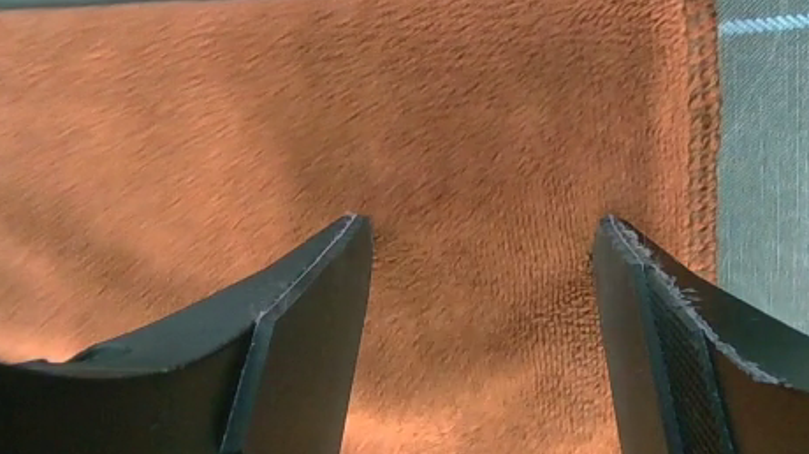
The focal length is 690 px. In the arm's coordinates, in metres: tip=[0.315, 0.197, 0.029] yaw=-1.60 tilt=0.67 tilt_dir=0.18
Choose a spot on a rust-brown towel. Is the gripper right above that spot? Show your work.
Rust-brown towel: pixel (129, 157)
Where the gripper would land: (487, 227)
Offset right in the picture: about -0.082 m
Offset up in the picture: about 0.015 m
Picture right, in the arm's axes = (cos(yaw), sin(yaw)) = (cos(-1.60), sin(-1.60)) = (-0.029, -1.000)
Picture up, in the arm's axes = (-sin(yaw), cos(yaw)) = (1.000, -0.029)
Move = offset right * picture right + offset up * picture up = -0.082 * (-0.029, -1.000) + 0.015 * (1.000, -0.029) = (0.017, 0.082) m
Target = tip + move = (0.315, 0.197) + (0.017, 0.082) = (0.332, 0.279) m
Length of the move = sqrt(0.017^2 + 0.082^2) = 0.084 m
Lined up (within 0.02 m)? 0.084 >= 0.02, so no
